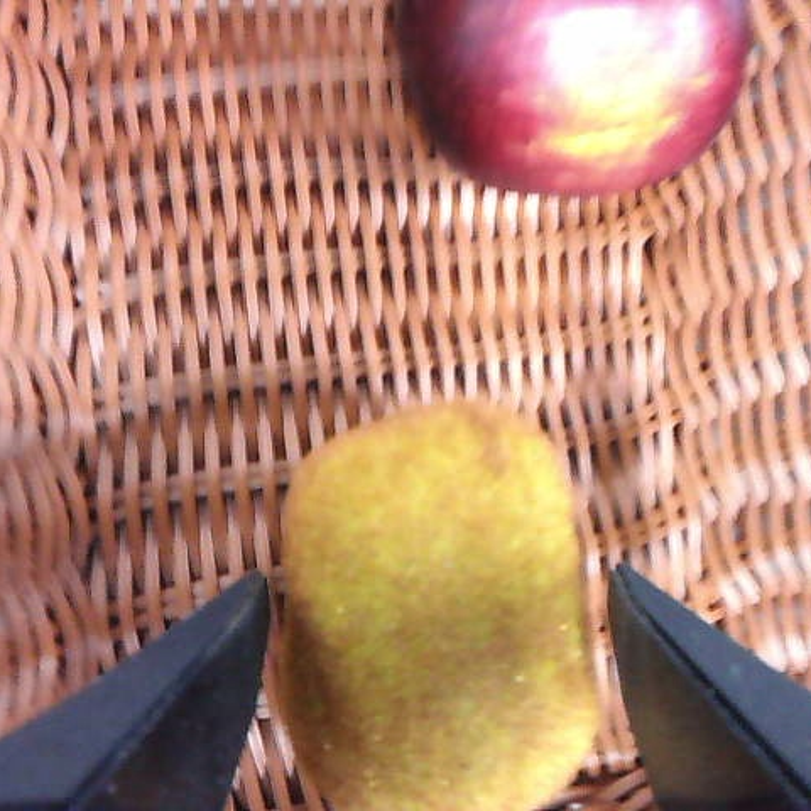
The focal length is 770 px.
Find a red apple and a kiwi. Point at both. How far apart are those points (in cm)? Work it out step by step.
Red apple: pixel (575, 83), depth ≈ 13.2 cm
Kiwi: pixel (438, 607), depth ≈ 11.4 cm
Offset in the image plane ≈ 8.8 cm
Depth offset = 13.2 - 11.4 = 1.8 cm
Straight-line distance = √(offset in the image plane² + depth offset²) = √(8.8² + 1.8²) = 9.0 cm
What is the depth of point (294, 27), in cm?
17.4
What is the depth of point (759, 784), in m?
0.08
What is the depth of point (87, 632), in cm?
14.8
